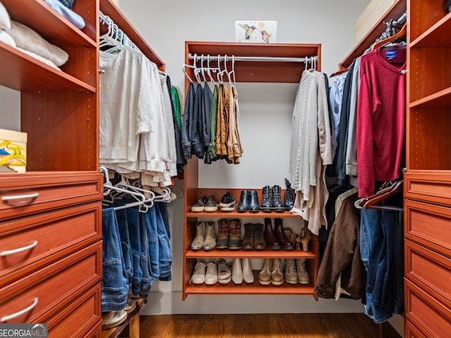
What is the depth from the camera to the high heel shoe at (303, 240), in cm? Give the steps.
Opposite edges: (305, 227), (301, 250)
Actual span across the view: about 16.3 cm
Apparent span = sqrt((305 - 301)^2 + (250 - 227)^2) = 23 px
Focal length: about 240 px
Depth = focal length * actual span / apparent span = 240 * 16.3 / 23 = 170.1 cm
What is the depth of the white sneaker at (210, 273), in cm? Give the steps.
Opposite edges: (211, 259), (211, 285)
Actual span across the view: about 17.9 cm
Apparent span = 285 - 259 = 26 px
Depth = focal length * actual span / apparent span = 240 * 17.9 / 26 = 165.2 cm
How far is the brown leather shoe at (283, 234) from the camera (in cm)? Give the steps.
Opposite edges: (274, 218), (289, 250)
Actual span across the view: about 25.4 cm
Apparent span = sqrt((289 - 274)^2 + (250 - 218)^2) = 35 px
Depth = focal length * actual span / apparent span = 240 * 25.4 / 35 = 174.2 cm
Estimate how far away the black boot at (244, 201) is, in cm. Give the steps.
Opposite edges: (245, 189), (242, 212)
Actual span across the view: about 16.1 cm
Apparent span = sqrt((245 - 242)^2 + (212 - 189)^2) = 23 px
Depth = focal length * actual span / apparent span = 240 * 16.1 / 23 = 168.0 cm
